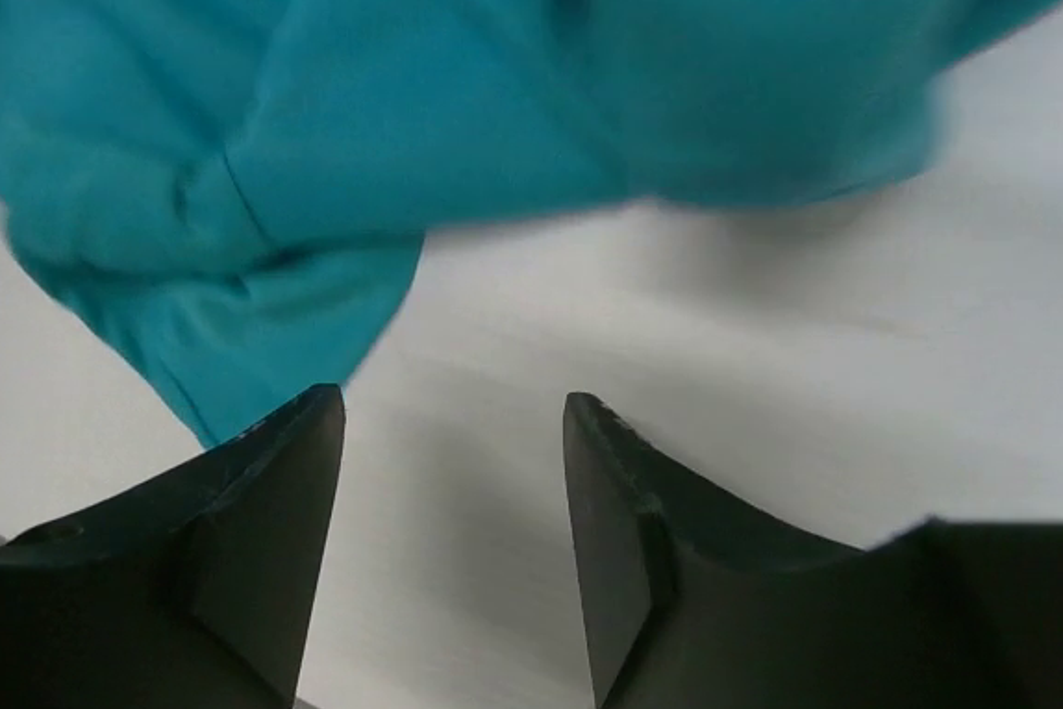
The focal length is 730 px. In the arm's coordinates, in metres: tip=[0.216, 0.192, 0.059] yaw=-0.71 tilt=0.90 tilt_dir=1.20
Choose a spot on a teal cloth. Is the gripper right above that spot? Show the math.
Teal cloth: at (445, 82)
Going straight down, the gripper lands at: (514, 388)
Error right in the image ≈ -0.010 m
Error up in the image ≈ 0.072 m
Image right, in the arm's axes = (cos(yaw), sin(yaw)) = (cos(-0.71), sin(-0.71)) = (0.758, -0.652)
Image up, in the arm's axes = (-sin(yaw), cos(yaw)) = (0.652, 0.758)
Move = error right × image right + error up × image up = -0.010 × (0.758, -0.652) + 0.072 × (0.652, 0.758) = (0.039, 0.061) m
New position = tip + move = (0.216, 0.192) + (0.039, 0.061) = (0.255, 0.253) m
Distance to move = √(0.039² + 0.061²) = 0.072 m
Lined up (within 0.02 m)? 0.072 ≥ 0.02, so no
